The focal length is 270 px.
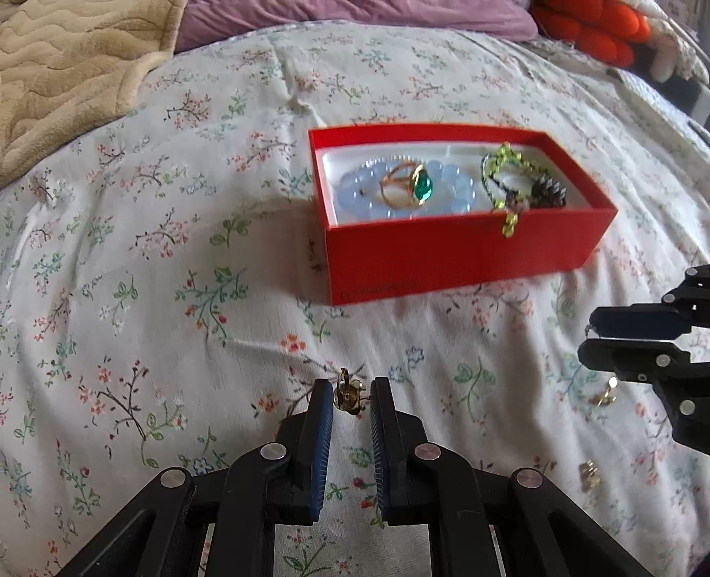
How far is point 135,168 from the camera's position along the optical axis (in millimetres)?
248

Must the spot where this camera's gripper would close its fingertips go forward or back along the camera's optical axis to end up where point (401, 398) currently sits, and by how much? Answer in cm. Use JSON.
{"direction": "forward", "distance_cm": 2.0}

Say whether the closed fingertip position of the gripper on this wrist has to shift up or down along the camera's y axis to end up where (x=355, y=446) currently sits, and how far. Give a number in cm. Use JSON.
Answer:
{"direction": "down", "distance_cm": 3.1}

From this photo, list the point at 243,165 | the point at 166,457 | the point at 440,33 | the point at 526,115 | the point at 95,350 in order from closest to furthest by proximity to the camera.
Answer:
the point at 166,457, the point at 95,350, the point at 243,165, the point at 526,115, the point at 440,33

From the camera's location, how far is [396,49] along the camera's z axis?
337mm

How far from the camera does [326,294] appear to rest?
0.180 meters

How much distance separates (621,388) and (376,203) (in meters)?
0.189

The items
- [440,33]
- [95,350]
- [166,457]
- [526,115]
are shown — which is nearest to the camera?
[166,457]

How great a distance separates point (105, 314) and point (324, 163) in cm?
17.4

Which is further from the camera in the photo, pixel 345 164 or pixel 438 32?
pixel 438 32

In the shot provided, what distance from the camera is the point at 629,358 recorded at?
0.109 meters

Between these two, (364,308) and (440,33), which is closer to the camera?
(364,308)

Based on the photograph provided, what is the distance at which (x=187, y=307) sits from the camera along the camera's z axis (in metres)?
0.169

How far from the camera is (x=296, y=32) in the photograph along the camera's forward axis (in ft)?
1.182

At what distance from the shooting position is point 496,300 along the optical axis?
17.8 centimetres

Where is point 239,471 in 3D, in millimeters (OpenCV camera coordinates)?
(-28, 42, 68)

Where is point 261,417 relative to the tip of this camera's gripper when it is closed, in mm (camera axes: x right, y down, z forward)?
(-43, 20, 8)

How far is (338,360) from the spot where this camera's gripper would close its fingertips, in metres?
0.030

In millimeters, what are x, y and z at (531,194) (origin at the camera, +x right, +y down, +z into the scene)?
(110, -65, 175)

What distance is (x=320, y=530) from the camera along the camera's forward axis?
0.362 ft

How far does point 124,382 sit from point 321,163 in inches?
6.75

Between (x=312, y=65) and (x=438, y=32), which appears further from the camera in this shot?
(x=438, y=32)

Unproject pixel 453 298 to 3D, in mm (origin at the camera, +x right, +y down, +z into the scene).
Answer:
(56, 0, 179)

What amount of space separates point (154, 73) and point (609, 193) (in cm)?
59.4

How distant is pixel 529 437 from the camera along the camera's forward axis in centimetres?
13.6

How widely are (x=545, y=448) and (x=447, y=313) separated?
92mm

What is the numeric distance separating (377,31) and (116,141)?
1.299 feet
